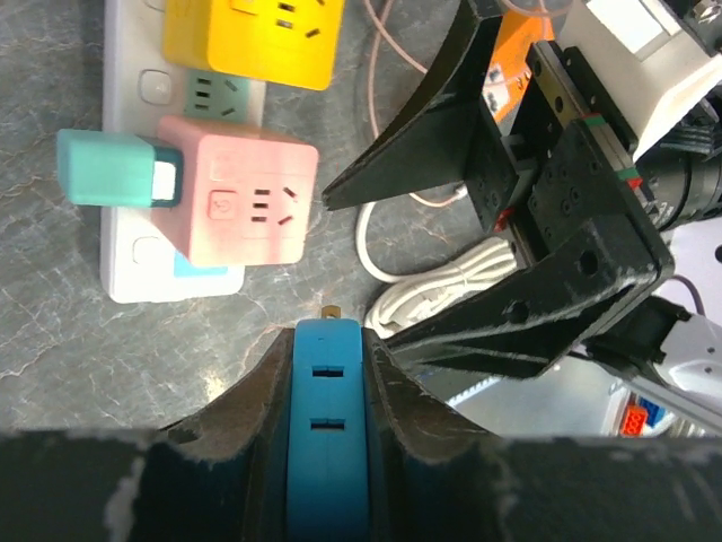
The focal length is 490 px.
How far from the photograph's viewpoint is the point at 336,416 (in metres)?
0.081

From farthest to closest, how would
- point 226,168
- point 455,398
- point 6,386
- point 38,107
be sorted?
point 455,398 > point 6,386 > point 38,107 > point 226,168

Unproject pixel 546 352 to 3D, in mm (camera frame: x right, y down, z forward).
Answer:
(76, 34, 204)

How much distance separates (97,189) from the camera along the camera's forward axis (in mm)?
190

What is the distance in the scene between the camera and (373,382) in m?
0.097

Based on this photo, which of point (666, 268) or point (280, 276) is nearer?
point (666, 268)

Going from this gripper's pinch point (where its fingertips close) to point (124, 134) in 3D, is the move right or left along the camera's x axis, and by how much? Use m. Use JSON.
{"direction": "left", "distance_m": 0.093}

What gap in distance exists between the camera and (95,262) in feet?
0.885

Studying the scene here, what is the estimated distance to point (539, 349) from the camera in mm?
205

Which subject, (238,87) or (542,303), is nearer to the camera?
(542,303)

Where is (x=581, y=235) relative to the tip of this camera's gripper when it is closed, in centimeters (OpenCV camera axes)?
(7.6, -3.0, 0.1)

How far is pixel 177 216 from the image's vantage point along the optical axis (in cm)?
21.7

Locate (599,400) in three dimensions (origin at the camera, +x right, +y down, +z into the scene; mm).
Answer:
(403, 219, 845)

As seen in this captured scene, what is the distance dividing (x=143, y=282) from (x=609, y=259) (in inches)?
8.78

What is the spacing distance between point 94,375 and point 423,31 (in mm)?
322

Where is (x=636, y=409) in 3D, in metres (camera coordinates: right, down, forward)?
(0.511, 0.257, 0.928)

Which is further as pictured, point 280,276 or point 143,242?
point 280,276

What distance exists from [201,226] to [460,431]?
16.3 cm

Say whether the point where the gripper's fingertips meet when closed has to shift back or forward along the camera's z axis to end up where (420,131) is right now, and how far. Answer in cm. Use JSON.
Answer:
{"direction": "forward", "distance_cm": 8.4}

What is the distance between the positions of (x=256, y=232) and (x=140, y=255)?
0.075 metres

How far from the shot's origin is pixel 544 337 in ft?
0.658

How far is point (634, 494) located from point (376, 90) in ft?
1.124

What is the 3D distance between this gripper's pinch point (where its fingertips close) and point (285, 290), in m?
0.217

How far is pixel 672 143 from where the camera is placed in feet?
0.610

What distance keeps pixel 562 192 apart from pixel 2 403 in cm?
30.9

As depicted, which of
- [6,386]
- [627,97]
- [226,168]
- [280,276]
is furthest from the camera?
[280,276]

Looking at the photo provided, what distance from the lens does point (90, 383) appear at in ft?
0.962
